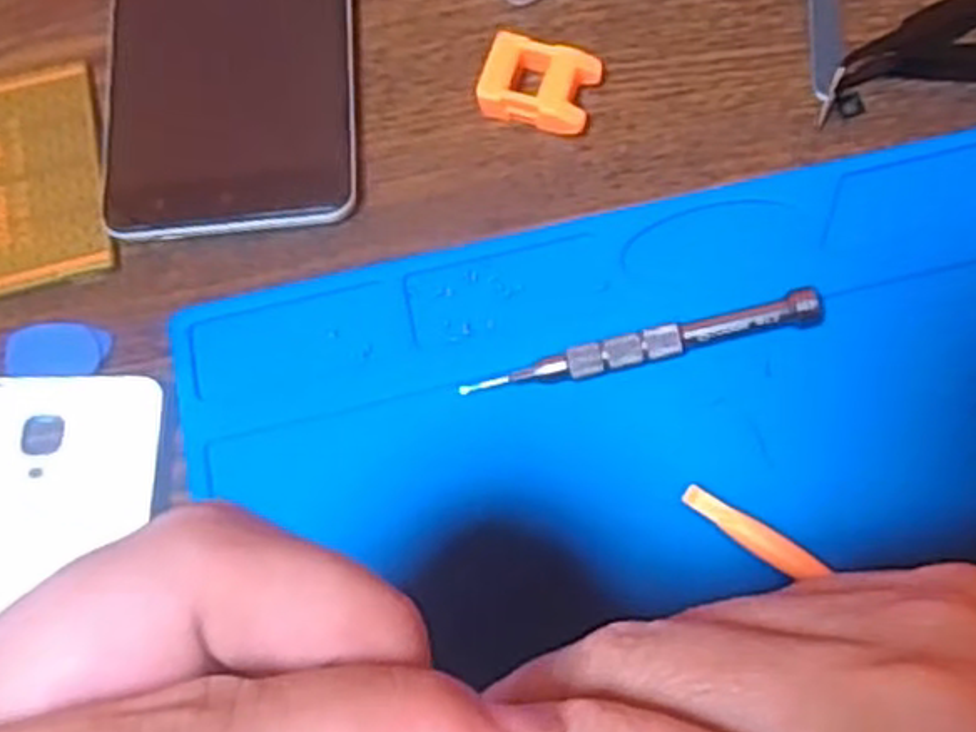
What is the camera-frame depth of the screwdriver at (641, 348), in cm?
30.7
